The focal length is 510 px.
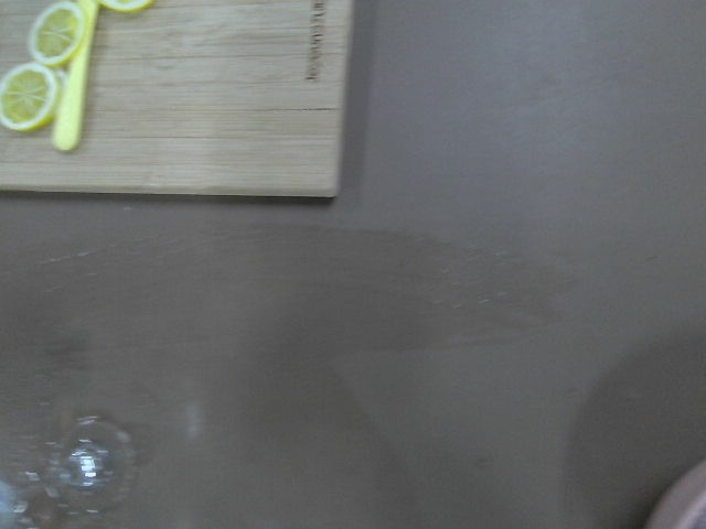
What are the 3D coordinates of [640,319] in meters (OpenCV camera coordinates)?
(0.196, 0.039, 0.350)

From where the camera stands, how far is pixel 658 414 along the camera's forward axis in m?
0.341

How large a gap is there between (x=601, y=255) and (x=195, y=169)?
1.012 ft

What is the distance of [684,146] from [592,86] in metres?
0.076

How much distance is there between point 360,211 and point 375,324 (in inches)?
3.43

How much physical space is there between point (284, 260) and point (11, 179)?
0.797 ft

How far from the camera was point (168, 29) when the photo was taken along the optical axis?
0.419 meters

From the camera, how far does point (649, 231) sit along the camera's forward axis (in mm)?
356

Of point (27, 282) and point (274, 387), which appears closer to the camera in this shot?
point (274, 387)

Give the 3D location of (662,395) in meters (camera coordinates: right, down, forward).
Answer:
(0.207, 0.089, 0.342)

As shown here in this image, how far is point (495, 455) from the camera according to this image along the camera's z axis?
35.3cm

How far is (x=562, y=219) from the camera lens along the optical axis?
0.366m

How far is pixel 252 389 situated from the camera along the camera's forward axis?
15.19 inches

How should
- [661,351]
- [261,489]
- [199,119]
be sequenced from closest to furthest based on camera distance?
[661,351] < [261,489] < [199,119]

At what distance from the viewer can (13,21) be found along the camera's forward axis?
0.445 m

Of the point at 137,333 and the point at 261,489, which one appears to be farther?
the point at 137,333

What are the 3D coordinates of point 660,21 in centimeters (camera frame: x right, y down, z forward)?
(22.5, -17.8, 37.3)

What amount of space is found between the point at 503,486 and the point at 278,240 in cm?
24.0

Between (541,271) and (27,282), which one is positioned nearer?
(541,271)

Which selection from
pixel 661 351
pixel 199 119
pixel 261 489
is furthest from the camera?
pixel 199 119

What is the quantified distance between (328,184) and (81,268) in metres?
0.220

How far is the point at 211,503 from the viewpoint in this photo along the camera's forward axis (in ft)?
1.245

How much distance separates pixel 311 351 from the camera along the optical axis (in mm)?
383
